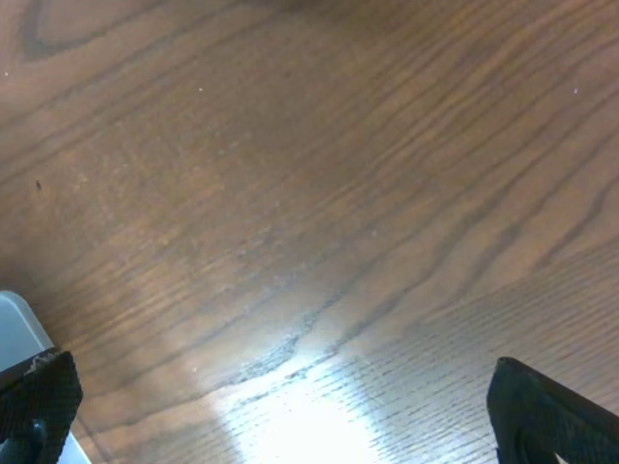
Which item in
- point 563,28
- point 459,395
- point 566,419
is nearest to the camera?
point 566,419

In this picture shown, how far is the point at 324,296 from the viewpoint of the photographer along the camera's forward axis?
0.845ft

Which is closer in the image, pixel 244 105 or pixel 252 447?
pixel 244 105

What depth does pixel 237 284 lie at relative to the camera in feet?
0.850

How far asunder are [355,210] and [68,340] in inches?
7.99

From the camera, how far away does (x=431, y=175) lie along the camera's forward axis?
24.6 cm

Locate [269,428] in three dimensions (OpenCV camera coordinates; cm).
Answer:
(-2.5, 12.5, 27.0)

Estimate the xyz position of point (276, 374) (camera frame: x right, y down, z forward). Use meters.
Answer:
(-0.021, 0.088, 0.265)

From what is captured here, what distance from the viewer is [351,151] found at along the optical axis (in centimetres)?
24.6

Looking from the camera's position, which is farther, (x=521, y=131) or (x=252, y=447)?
(x=252, y=447)

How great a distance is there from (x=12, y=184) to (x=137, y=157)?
0.086 m

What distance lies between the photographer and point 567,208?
246 mm

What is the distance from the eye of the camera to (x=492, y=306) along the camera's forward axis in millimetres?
254

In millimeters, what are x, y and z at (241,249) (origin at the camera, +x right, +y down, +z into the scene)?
(-41, 11, 256)

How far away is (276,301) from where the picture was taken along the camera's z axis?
0.259 metres

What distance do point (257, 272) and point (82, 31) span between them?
0.177 m

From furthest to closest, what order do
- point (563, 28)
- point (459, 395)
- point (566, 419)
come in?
point (459, 395) > point (563, 28) > point (566, 419)

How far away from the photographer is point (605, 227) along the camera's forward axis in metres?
0.246

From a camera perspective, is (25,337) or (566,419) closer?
(566,419)

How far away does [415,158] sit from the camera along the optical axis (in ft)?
0.805

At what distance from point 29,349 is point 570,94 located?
35.7cm

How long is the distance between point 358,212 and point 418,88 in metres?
0.076

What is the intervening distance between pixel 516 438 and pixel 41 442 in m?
0.094
